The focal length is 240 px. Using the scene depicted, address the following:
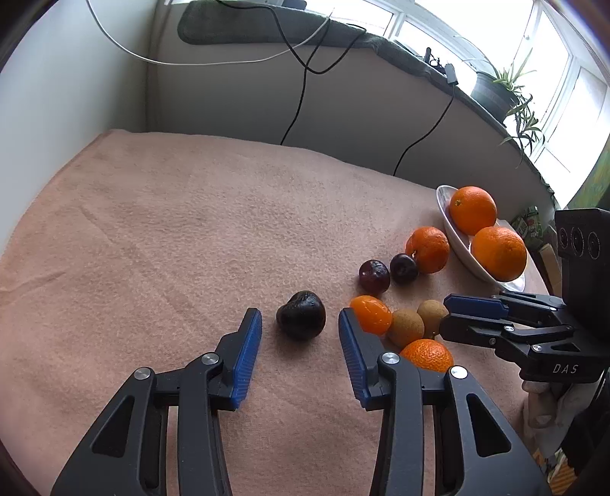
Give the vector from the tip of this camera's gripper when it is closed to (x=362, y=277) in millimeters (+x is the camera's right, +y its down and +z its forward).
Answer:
(43, -18, 27)

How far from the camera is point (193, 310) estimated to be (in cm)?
11.7

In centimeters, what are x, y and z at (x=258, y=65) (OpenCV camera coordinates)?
(-6.5, -29.3, 27.3)

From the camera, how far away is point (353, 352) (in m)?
0.085

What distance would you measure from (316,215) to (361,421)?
0.156 m

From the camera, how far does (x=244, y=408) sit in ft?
0.304

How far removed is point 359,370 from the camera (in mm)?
75

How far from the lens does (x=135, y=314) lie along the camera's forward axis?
103 mm

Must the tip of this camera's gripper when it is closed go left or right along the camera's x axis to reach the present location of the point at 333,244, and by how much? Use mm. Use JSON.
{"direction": "right", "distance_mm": 26}

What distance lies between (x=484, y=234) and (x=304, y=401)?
23.7 centimetres

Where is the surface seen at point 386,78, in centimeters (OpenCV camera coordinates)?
(14.6, -30.1, 30.0)

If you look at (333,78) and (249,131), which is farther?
(249,131)

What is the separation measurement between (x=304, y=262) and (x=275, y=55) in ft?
0.975

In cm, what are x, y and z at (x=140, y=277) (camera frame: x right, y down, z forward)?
(-9.7, 1.4, 11.7)

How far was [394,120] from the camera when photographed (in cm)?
36.5

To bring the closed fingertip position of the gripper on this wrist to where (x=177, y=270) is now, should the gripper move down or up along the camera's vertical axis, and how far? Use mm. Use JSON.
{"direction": "up", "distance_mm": 24}

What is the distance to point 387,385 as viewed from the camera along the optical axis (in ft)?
0.216

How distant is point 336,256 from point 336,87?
1.021ft

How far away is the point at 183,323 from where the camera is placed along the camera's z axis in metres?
0.111

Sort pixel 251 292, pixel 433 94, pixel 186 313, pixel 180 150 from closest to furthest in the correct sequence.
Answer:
pixel 186 313
pixel 251 292
pixel 180 150
pixel 433 94

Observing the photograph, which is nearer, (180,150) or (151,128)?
(180,150)

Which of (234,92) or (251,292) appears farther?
(234,92)

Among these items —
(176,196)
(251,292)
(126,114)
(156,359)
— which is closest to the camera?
(156,359)

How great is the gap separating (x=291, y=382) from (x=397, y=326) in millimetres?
73

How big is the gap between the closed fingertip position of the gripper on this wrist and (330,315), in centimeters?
2.3

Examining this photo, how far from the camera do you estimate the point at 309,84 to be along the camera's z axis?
30.7cm

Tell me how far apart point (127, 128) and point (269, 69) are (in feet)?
0.806
